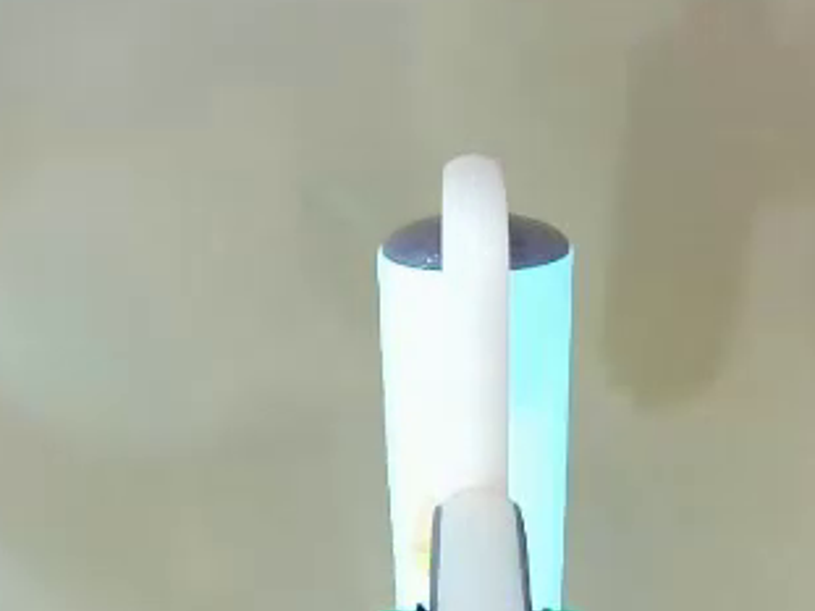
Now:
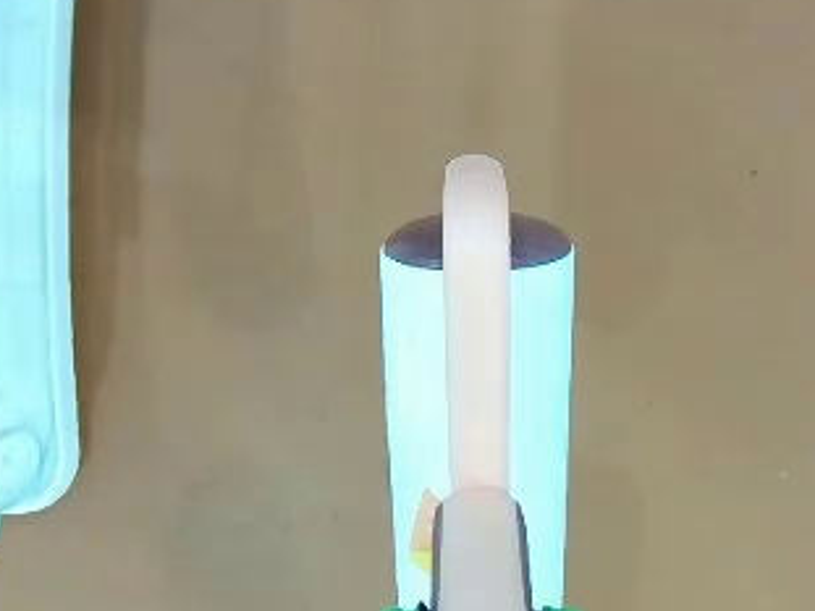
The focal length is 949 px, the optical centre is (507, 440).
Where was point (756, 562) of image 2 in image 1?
out of view
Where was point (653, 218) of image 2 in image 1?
out of view
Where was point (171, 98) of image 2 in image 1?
[792, 348]
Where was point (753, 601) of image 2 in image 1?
out of view
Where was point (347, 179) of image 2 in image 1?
out of view
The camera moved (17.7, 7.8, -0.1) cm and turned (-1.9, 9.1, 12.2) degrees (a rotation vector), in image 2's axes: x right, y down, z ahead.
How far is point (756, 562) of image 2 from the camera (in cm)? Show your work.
Match in image 1: out of view, so can't triangulate
Estimated depth ≈ 41.5 cm
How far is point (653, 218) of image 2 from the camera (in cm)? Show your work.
Match in image 1: out of view, so can't triangulate
Estimated depth ≈ 36.9 cm
